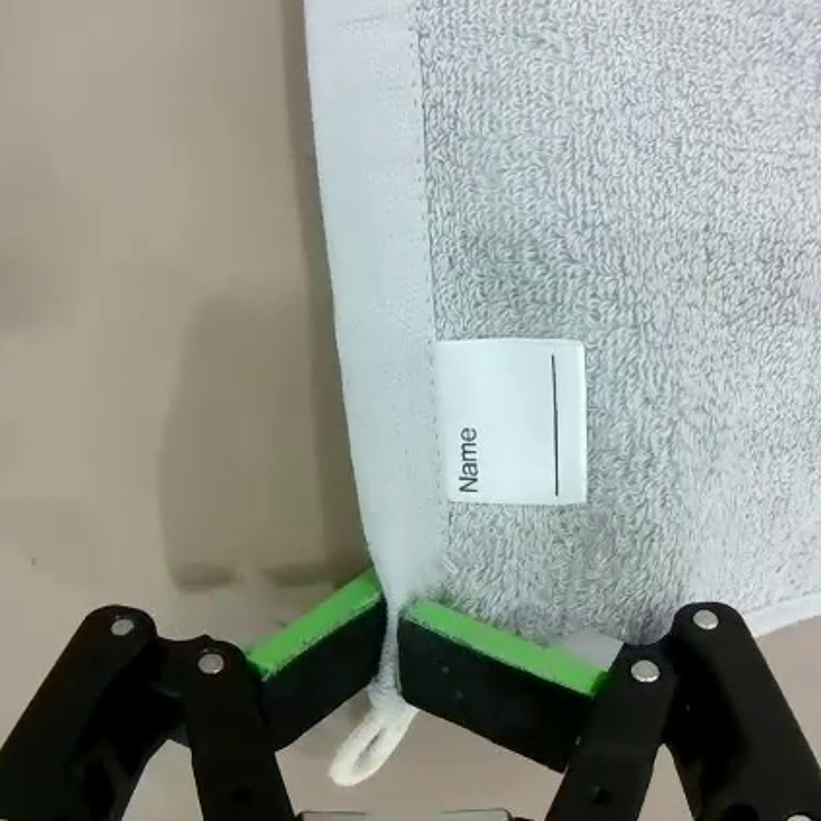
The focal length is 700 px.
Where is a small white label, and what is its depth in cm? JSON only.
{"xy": [508, 394], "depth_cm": 12.7}
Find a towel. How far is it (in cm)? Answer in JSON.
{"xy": [690, 134], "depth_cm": 11.2}
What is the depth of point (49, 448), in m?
0.130
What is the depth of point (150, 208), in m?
0.117
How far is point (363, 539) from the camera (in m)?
0.137
